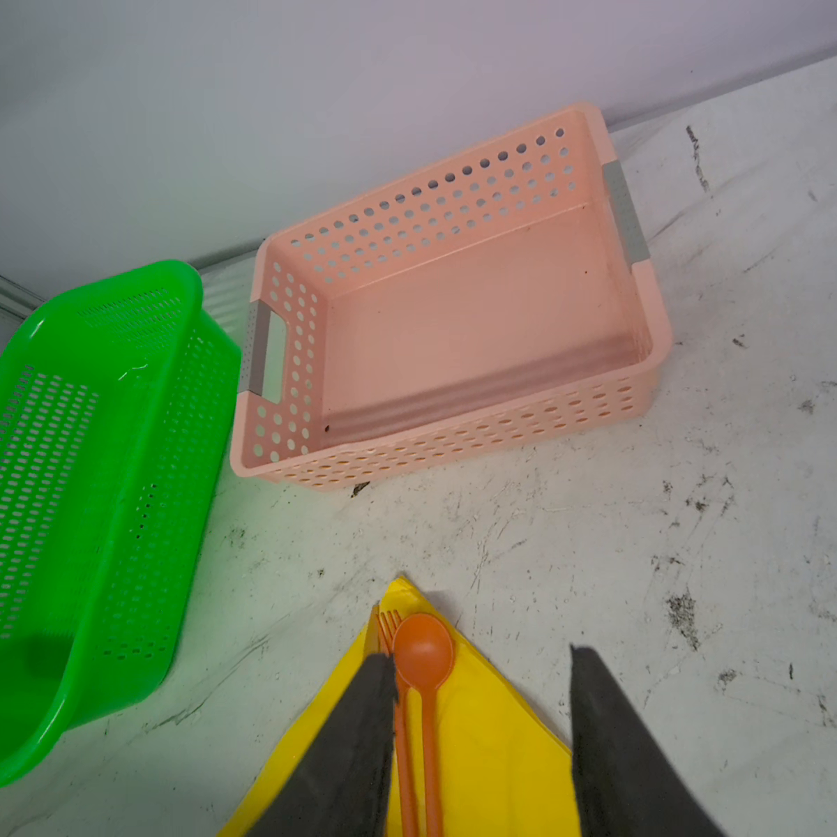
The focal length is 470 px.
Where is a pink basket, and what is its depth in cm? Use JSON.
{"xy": [466, 306], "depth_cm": 40.4}
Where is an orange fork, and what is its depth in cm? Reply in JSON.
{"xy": [387, 617], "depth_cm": 32.4}
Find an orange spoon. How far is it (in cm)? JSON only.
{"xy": [424, 646], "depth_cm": 29.9}
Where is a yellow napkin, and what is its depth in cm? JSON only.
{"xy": [508, 792], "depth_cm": 26.5}
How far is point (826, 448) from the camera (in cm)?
27.5
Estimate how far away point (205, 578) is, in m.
0.401
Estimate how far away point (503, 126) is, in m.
0.451
